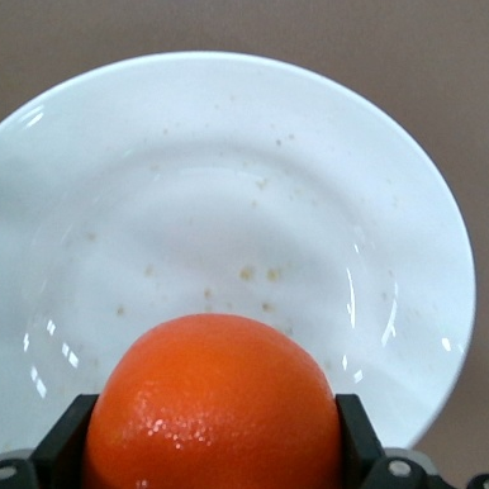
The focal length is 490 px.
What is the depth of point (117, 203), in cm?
20.7
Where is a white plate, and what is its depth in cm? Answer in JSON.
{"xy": [172, 184], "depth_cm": 20.7}
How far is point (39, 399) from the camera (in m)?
0.228
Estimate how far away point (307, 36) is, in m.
0.199
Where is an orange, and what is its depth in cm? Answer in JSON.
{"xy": [214, 430], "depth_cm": 11.2}
